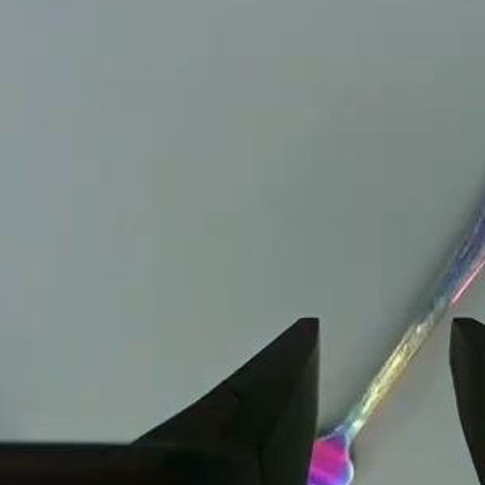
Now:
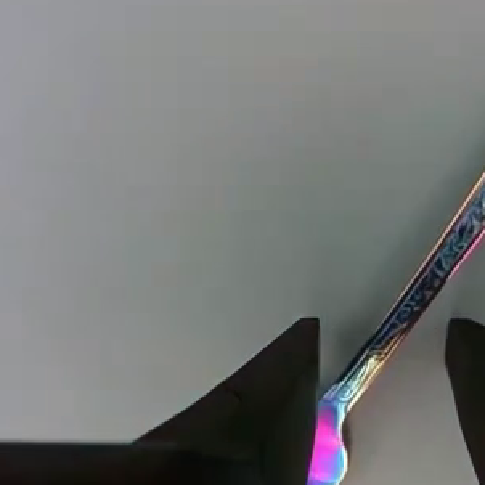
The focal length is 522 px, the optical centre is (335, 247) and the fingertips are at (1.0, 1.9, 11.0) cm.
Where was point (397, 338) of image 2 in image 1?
[398, 369]
